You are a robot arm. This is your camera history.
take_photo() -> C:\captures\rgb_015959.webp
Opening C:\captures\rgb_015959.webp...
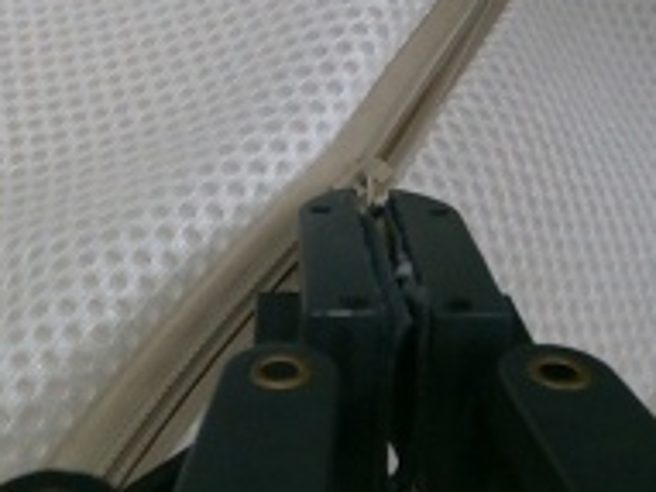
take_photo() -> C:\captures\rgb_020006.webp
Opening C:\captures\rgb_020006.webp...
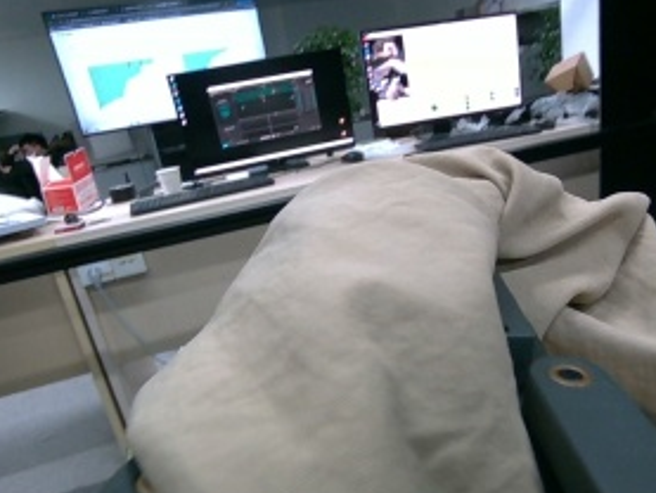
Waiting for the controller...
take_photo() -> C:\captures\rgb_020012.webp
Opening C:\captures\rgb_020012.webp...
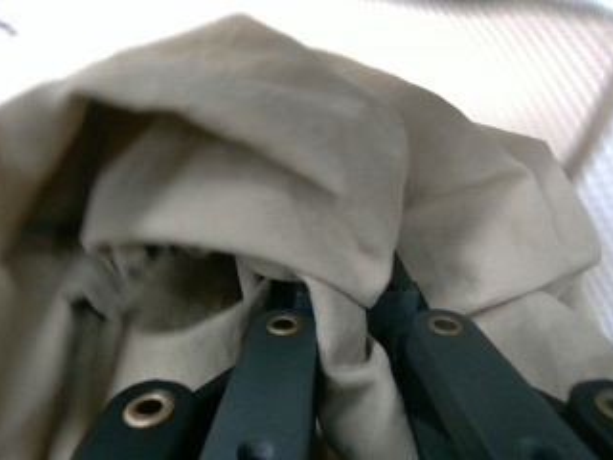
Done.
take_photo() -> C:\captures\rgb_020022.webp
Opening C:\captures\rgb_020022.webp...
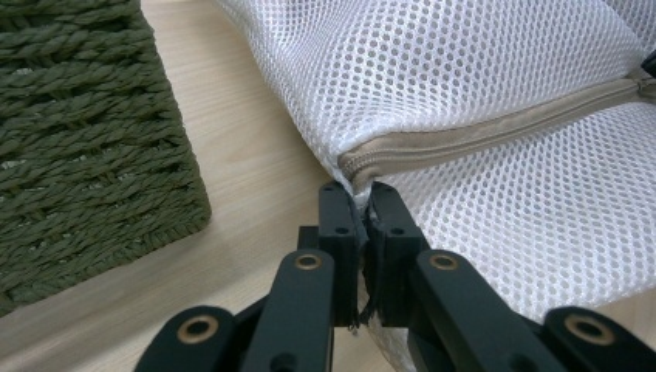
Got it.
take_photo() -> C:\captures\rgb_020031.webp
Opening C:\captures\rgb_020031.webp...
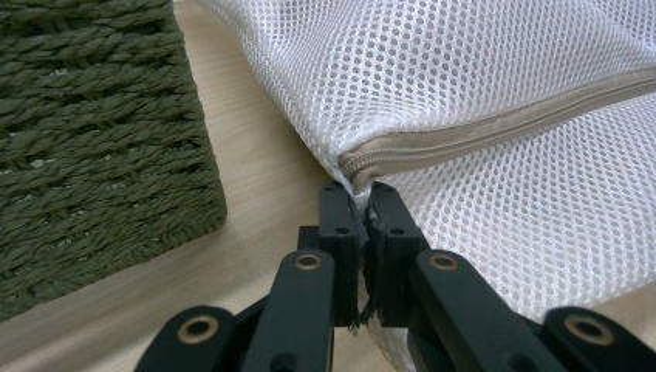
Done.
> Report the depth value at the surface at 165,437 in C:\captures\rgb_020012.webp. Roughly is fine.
about 58 mm
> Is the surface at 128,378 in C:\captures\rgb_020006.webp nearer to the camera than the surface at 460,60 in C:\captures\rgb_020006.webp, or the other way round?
the surface at 128,378 in C:\captures\rgb_020006.webp
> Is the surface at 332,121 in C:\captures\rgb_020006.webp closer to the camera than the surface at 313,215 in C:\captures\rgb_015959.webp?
no
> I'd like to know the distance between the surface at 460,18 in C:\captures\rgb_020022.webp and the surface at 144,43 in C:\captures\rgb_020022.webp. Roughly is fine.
about 124 mm
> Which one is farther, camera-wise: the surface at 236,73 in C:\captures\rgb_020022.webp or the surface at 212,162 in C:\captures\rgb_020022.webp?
the surface at 236,73 in C:\captures\rgb_020022.webp
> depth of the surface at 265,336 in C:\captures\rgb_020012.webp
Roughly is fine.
about 78 mm
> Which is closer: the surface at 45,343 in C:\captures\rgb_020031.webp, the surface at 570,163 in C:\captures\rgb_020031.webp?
the surface at 45,343 in C:\captures\rgb_020031.webp
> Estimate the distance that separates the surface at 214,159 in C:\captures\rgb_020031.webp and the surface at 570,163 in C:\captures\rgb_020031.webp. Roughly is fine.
about 179 mm
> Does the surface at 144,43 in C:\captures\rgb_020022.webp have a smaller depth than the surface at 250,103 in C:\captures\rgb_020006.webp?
yes
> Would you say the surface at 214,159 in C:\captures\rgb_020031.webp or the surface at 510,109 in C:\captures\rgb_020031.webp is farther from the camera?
the surface at 510,109 in C:\captures\rgb_020031.webp
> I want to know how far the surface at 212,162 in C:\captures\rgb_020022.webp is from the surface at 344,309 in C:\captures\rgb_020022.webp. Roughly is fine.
about 146 mm
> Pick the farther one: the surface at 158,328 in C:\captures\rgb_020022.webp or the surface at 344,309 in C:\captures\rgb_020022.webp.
the surface at 158,328 in C:\captures\rgb_020022.webp
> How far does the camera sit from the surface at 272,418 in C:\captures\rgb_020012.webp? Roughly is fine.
about 59 mm
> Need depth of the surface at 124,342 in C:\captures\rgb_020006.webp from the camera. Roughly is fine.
about 1461 mm
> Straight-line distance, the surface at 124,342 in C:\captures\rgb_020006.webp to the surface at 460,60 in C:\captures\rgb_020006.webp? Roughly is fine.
about 1424 mm
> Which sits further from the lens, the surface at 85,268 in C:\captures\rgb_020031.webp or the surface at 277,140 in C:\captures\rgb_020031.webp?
the surface at 277,140 in C:\captures\rgb_020031.webp
